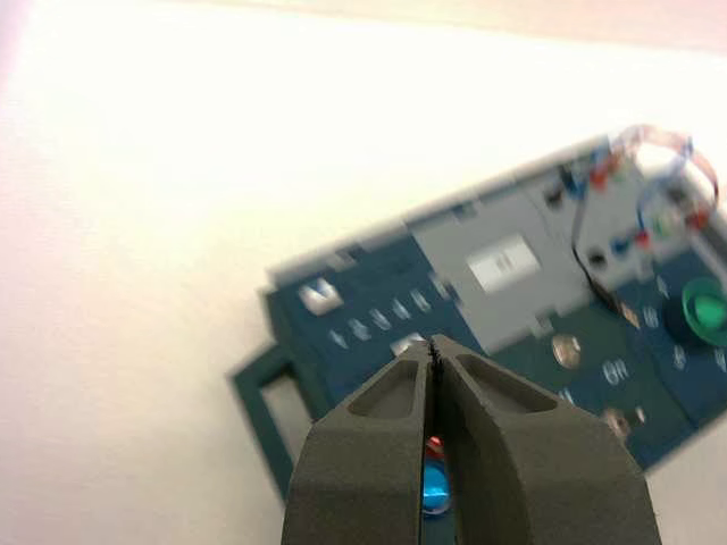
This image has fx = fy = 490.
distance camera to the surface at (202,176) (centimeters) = 44.2
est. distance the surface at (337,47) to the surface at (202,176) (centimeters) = 21.0
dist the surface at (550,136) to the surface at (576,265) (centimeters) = 21.6
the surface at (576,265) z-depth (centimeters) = 34.1
